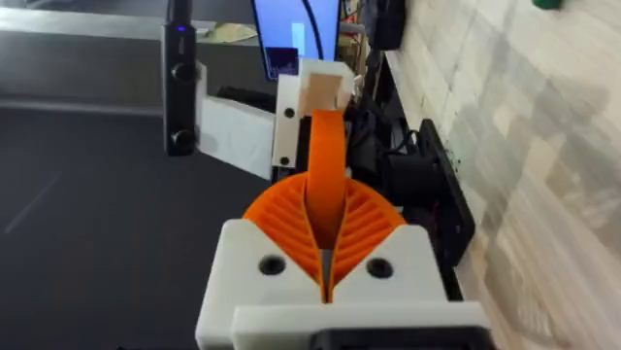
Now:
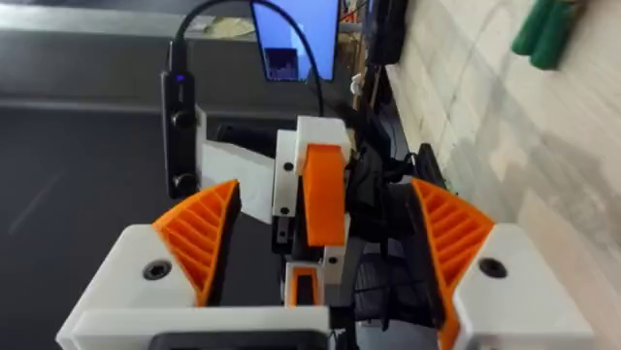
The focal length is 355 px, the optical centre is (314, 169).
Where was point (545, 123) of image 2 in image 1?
[550, 66]
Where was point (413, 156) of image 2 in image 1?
[414, 133]
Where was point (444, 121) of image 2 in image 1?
[446, 92]
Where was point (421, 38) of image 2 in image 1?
[422, 18]
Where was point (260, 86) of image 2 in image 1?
[260, 89]
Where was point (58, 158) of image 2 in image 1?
[57, 160]
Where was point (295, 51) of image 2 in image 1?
[296, 50]
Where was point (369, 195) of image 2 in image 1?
[370, 159]
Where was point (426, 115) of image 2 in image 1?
[427, 91]
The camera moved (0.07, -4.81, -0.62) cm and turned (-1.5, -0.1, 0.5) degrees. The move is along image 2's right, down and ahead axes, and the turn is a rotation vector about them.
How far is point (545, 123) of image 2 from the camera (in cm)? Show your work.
In image 1: (550, 66)
Lens distortion: small
Corrected for the turn = (550, 66) rotated by (1.5, 0.1, -0.5) degrees = (552, 54)
Shift in y = 54 − 123 = -69 px
Pixels from centre = 54 − 169 = -115 px
Depth = (focal length × move down − pixels from centre × move ahead) / shift = (355 × (-4.81) − (-115) × (-0.62)) / (-69) = (-1707.55 − 71.3) / (-69) = -1778.85 / (-69) = 25.8 cm
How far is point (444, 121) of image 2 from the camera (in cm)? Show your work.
In image 1: (446, 92)
Lens distortion: small
Corrected for the turn = (446, 92) rotated by (1.5, 0.1, -0.5) degrees = (447, 81)
Shift in y = 81 − 121 = -40 px
Pixels from centre = 81 − 169 = -88 px
Depth = (focal length × move down − pixels from centre × move ahead) / shift = (355 × (-4.81) − (-88) × (-0.62)) / (-40) = (-1707.55 − 54.56) / (-40) = -1762.11 / (-40) = 44.1 cm
